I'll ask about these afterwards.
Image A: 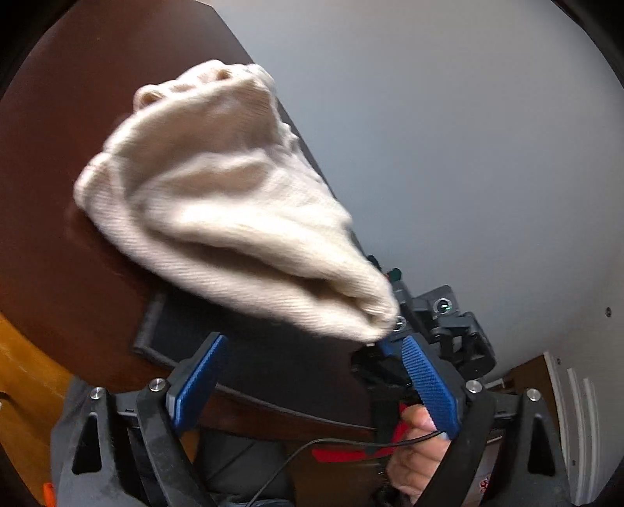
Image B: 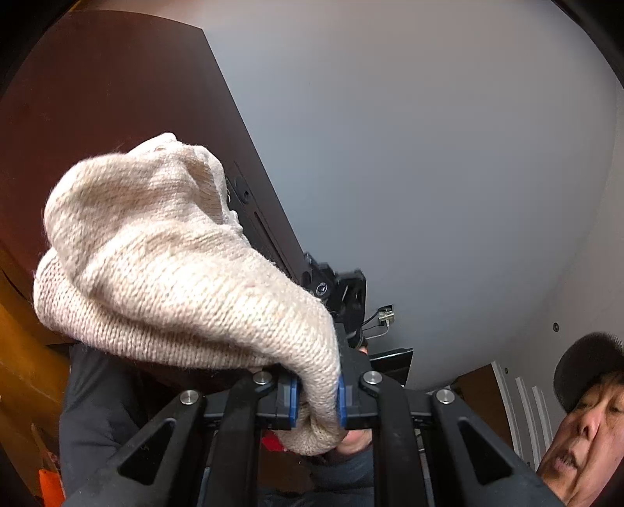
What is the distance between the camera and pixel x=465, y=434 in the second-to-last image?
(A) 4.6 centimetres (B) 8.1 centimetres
A
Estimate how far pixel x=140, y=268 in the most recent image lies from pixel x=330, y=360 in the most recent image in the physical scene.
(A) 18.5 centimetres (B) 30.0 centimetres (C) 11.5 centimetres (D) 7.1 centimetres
D
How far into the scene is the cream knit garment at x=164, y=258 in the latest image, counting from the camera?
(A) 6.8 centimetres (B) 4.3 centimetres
A
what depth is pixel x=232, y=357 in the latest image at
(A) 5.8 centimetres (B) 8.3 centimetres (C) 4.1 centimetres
B
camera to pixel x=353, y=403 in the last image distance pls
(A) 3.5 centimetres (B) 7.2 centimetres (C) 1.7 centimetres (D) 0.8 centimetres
B
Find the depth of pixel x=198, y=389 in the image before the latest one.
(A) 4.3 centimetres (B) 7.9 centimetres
B
